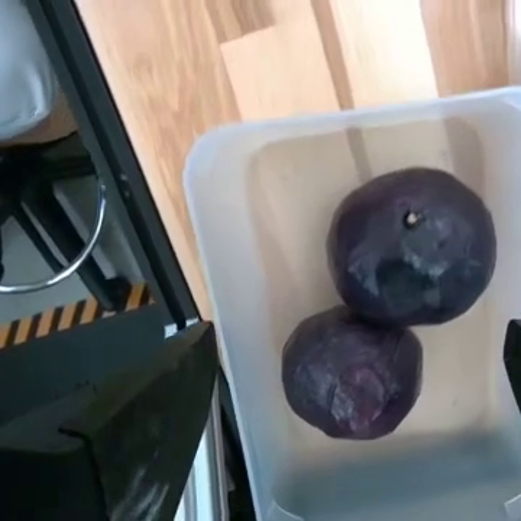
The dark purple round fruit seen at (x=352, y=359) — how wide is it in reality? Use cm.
approximately 6.0 centimetres
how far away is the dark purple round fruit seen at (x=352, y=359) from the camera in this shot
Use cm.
approximately 18.9 centimetres
